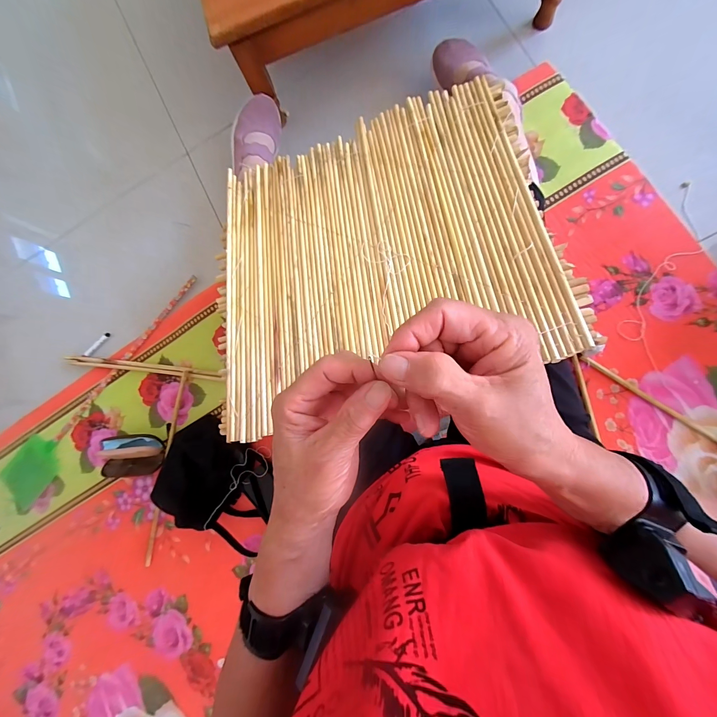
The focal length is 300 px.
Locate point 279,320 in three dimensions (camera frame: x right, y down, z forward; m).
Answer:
(-0.124, -0.059, 0.475)

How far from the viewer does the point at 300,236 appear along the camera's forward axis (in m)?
0.507

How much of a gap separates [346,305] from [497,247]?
0.702 feet

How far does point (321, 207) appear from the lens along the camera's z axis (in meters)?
0.511

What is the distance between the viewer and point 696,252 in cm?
59.2

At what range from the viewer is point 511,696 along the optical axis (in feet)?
0.514

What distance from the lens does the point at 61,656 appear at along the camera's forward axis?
73.7 centimetres

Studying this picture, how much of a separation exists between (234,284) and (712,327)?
2.990 feet

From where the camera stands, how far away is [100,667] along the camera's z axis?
732 mm

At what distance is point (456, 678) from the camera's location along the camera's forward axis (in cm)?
16.7

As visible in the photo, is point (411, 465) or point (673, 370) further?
point (673, 370)

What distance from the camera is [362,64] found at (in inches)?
29.94

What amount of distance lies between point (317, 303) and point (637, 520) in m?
0.407

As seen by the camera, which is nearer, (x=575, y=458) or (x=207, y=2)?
(x=575, y=458)

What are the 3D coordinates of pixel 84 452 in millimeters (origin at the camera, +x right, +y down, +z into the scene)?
(-702, 242, 775)

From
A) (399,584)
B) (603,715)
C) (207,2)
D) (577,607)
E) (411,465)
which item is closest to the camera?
(603,715)

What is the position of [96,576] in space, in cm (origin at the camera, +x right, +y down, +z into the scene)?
(-65.8, 54.8, 76.0)

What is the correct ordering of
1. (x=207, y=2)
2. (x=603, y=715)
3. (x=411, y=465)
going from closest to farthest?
(x=603, y=715), (x=411, y=465), (x=207, y=2)

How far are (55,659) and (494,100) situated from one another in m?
1.501

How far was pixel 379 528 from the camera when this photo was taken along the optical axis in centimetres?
31.5

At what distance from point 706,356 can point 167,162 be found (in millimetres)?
1313

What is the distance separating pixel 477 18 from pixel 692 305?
0.789 meters

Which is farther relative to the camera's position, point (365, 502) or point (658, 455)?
point (658, 455)
